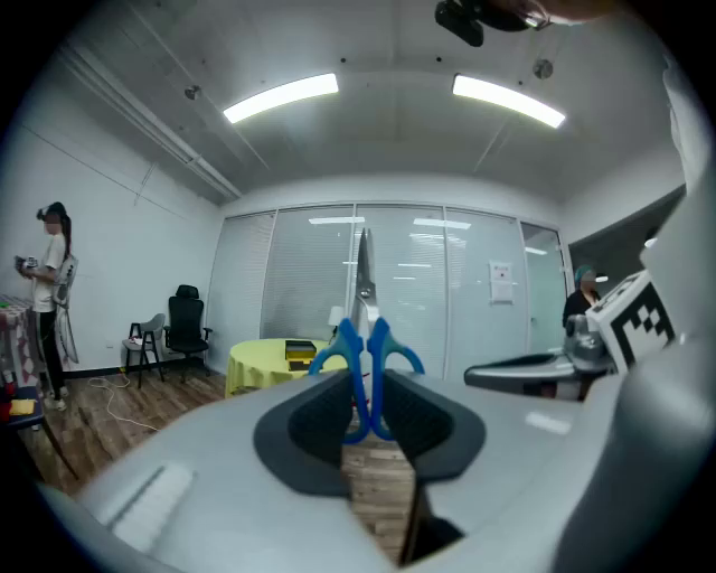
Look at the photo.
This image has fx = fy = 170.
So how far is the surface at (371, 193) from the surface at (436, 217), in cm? They're about 87.2 cm apart.
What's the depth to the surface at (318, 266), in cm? Estimated at 192.7 cm.
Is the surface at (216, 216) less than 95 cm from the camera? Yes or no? no
